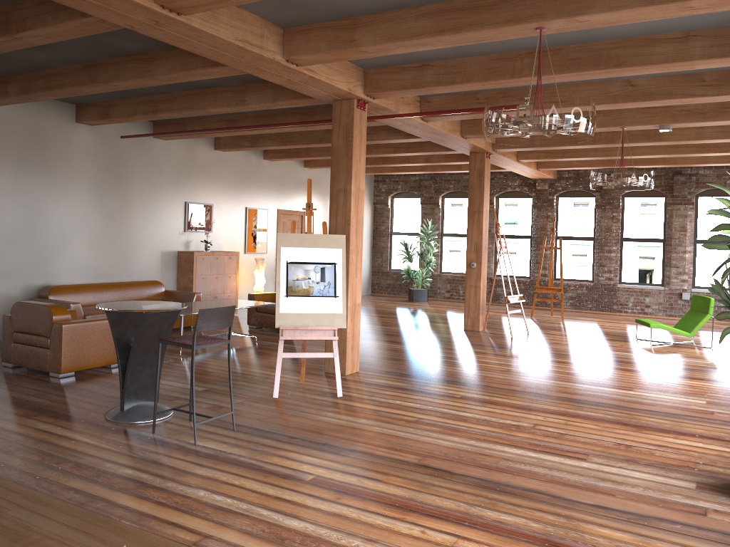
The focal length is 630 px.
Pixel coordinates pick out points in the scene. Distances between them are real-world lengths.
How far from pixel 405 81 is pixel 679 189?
9320 millimetres

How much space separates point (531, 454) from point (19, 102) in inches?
290

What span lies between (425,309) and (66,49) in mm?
9441

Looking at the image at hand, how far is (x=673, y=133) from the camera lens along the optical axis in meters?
9.38

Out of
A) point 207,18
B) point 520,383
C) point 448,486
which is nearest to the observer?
point 448,486

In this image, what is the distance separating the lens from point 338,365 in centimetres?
614

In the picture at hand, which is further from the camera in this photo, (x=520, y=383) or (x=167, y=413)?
(x=520, y=383)

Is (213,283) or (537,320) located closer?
(213,283)

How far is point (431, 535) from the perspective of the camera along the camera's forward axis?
3.28 meters

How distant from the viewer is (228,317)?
16.0 ft

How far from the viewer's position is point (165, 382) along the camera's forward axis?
21.1 feet

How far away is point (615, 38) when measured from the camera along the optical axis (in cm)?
562

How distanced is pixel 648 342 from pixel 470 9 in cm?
747

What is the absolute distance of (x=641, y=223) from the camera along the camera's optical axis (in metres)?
14.2

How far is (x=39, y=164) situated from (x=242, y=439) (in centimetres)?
616

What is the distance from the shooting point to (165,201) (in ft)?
35.9

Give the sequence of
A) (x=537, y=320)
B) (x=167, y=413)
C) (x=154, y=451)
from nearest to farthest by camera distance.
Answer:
(x=154, y=451), (x=167, y=413), (x=537, y=320)

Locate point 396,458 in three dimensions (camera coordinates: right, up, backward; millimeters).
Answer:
(222, -1500, -4423)

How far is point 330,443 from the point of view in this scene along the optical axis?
4699mm

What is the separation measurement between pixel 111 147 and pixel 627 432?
8.37m

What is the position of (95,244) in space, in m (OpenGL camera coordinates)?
(-4.16, 0.00, -9.76)

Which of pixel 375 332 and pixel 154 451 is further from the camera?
pixel 375 332

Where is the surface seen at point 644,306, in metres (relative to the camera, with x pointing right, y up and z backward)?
(6.19, -1.38, -14.01)
